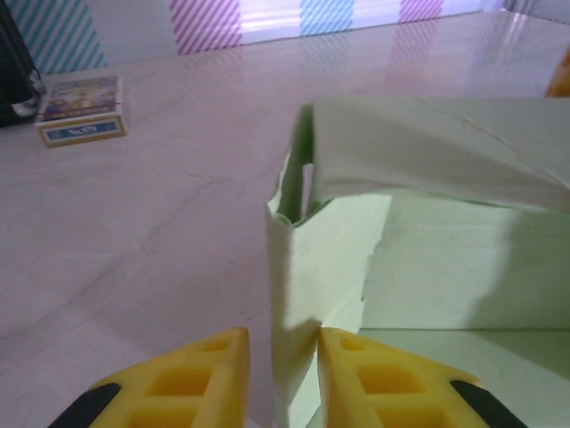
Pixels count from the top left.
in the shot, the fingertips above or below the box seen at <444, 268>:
below
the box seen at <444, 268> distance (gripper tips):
6.3 cm
